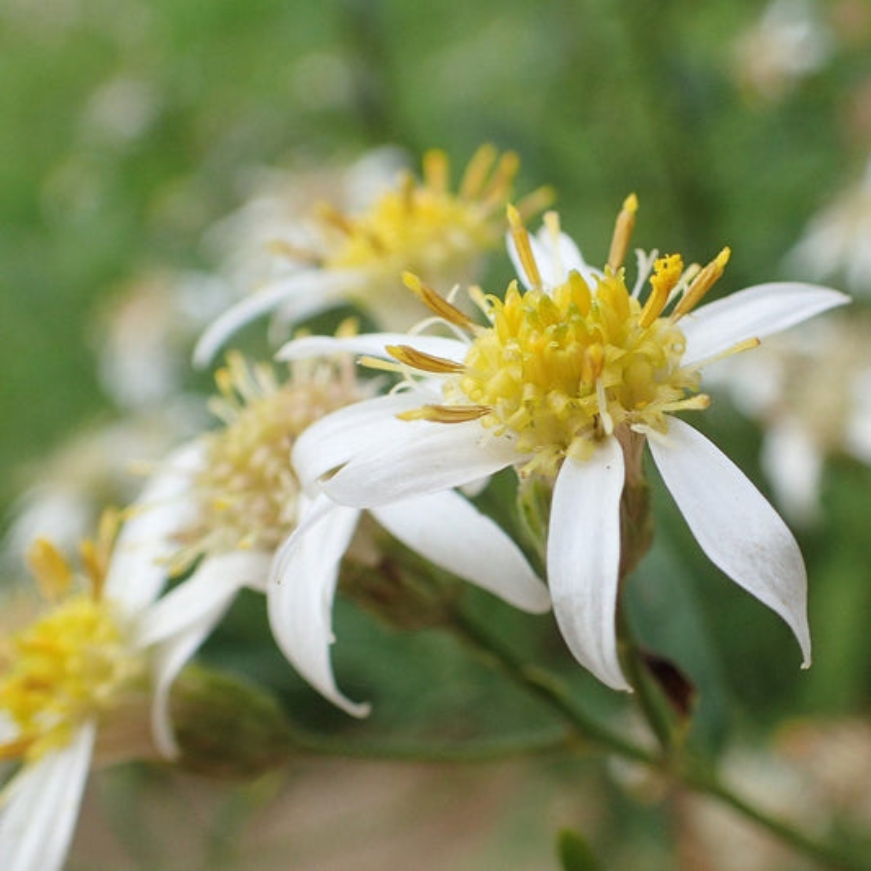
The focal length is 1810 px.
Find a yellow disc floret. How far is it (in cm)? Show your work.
Location: (571, 353)
Endpoints: (401, 415), (728, 259)
Span in the image = sqrt((728 - 401)^2 + (415 - 259)^2) = 362 px
True span ≈ 1.2 cm
Depth = focal length * true span / span in the image = 1810 * 1.2 / 362 = 6.0 cm
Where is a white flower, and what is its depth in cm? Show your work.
Location: (574, 419)
Endpoints: (280, 355), (785, 527)
Span in the image = sqrt((785 - 280)^2 + (527 - 355)^2) = 533 px
True span ≈ 1.7 cm
Depth = focal length * true span / span in the image = 1810 * 1.7 / 533 = 5.8 cm
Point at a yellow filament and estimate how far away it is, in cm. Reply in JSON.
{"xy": [445, 414], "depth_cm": 5.6}
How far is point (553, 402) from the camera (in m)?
0.057
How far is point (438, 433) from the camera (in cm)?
5.6
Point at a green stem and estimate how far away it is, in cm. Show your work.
Location: (435, 752)
Endpoints: (294, 745), (572, 745)
Span in the image = 572 - 294 = 278 px
True span ≈ 1.0 cm
Depth = focal length * true span / span in the image = 1810 * 1.0 / 278 = 6.5 cm
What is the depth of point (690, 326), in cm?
5.9
